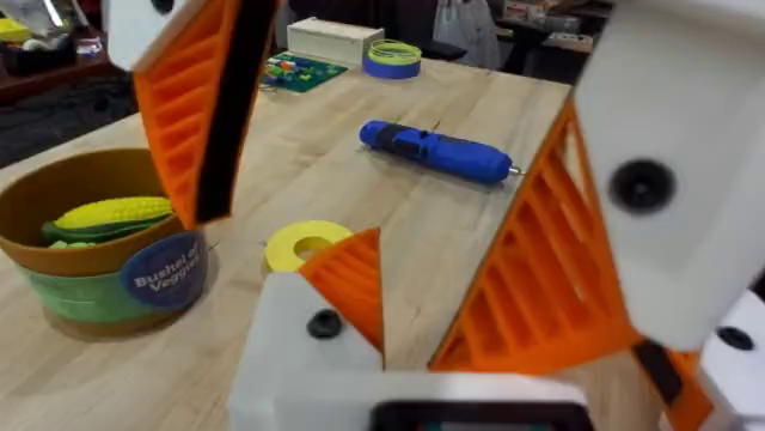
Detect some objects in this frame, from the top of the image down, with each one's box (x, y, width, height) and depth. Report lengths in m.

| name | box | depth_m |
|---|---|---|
| white plastic bag | [433, 0, 68, 69] | 1.455 |
| white box | [287, 18, 97, 47] | 0.909 |
| yellow tape roll | [368, 40, 54, 26] | 0.896 |
| green circuit board | [263, 54, 85, 39] | 0.831 |
| blue tape roll | [363, 56, 58, 23] | 0.859 |
| blue electric screwdriver | [360, 121, 164, 63] | 0.529 |
| yellow tape roll | [265, 220, 88, 52] | 0.413 |

